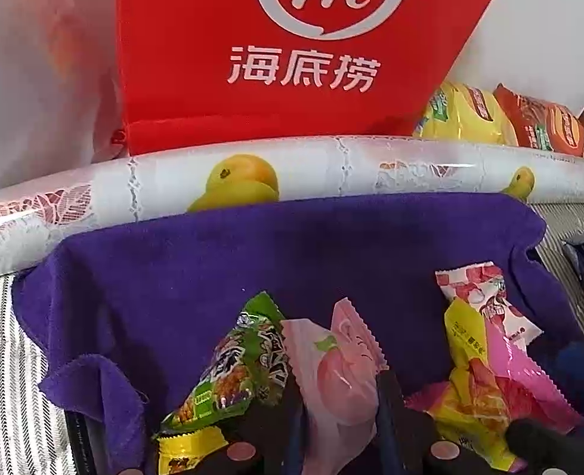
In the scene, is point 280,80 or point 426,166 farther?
point 426,166

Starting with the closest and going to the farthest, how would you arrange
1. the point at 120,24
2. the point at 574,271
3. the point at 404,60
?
the point at 120,24, the point at 404,60, the point at 574,271

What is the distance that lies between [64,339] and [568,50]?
0.632 metres

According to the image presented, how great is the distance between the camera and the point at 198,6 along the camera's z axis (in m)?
0.162

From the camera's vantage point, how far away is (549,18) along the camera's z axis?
32.0cm

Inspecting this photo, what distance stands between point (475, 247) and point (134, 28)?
0.896ft

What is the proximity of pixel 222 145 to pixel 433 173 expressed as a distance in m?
0.144

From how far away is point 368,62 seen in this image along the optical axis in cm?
21.5

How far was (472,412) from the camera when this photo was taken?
129 millimetres

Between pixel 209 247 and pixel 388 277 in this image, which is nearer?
pixel 209 247

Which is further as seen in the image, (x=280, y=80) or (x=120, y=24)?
(x=280, y=80)

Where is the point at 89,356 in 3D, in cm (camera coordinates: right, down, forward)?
(-9.6, 5.1, 14.5)

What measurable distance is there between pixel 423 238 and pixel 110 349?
21.4 centimetres

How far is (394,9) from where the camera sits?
0.182m

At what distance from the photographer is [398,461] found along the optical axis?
6.8 cm

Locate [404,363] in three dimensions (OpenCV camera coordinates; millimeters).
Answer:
(66, 74, 202)

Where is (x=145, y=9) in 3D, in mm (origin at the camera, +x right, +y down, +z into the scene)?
(-79, -120, 153)

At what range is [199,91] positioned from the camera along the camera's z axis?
0.210 meters

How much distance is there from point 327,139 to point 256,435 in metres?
0.179

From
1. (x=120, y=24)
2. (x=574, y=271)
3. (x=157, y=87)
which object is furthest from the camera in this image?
(x=574, y=271)

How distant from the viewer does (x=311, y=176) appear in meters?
0.213

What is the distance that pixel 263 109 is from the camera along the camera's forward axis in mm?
233
